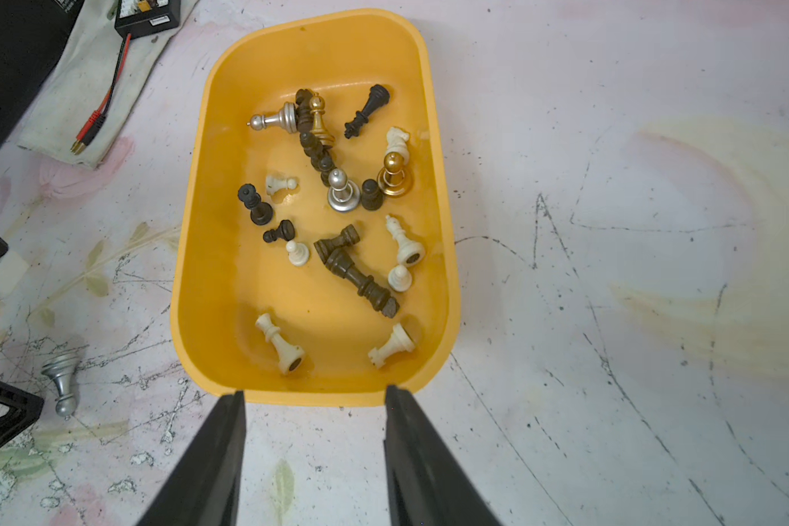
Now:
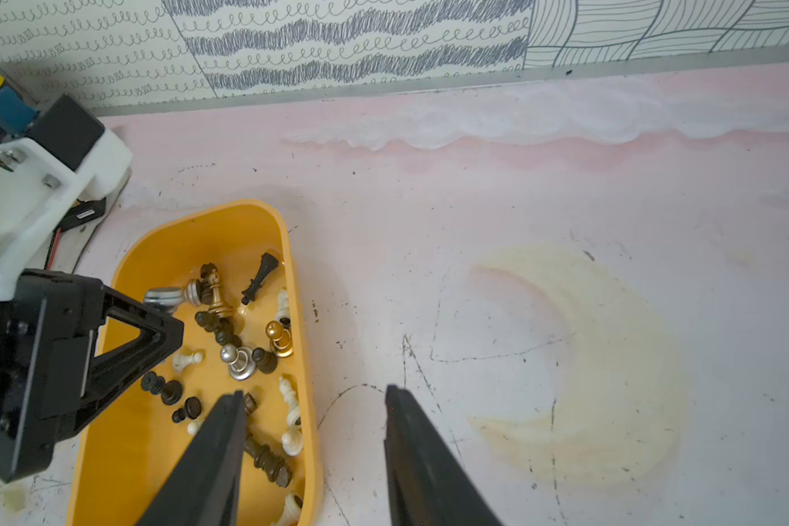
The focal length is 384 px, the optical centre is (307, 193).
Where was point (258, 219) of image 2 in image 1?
[382, 34]
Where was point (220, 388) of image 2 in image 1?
[317, 219]
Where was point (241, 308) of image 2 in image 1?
[342, 141]
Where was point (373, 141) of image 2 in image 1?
out of view
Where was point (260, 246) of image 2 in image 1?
[368, 78]
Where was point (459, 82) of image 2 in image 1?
out of view
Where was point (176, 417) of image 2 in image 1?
[267, 237]
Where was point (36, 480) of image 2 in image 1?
[118, 273]
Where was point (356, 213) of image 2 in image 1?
[489, 57]
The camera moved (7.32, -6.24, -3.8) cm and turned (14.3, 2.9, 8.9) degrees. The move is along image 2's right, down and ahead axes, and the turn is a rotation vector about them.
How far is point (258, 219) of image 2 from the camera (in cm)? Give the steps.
Match in image 1: (382, 34)
Lens distortion: small, but non-square pixels can throw off triangulation
Depth by eye ≈ 35.1 cm
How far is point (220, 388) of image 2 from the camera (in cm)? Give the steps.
Match in image 1: (317, 219)
Lens distortion: small, but non-square pixels can throw off triangulation
Depth by eye ≈ 32.2 cm
